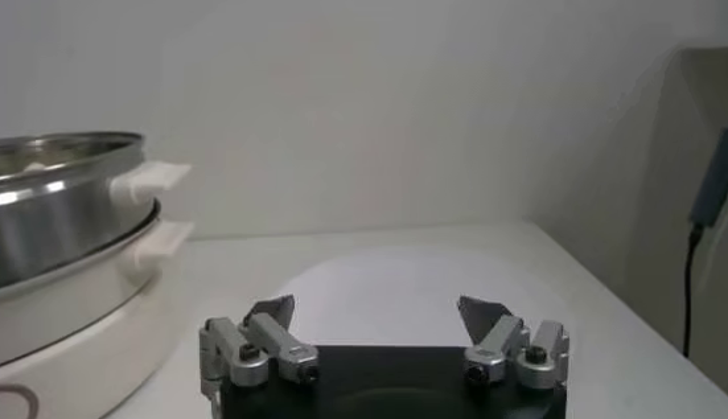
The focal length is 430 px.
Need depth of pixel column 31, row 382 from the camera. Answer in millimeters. ~310 millimeters
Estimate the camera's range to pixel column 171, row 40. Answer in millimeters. ~653 millimeters
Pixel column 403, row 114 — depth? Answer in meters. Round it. ~0.69 meters
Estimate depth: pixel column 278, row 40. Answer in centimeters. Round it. ~65 centimeters
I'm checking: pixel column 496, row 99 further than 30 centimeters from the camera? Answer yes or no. yes
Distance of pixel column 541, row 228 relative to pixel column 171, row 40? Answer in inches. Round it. ~27 inches
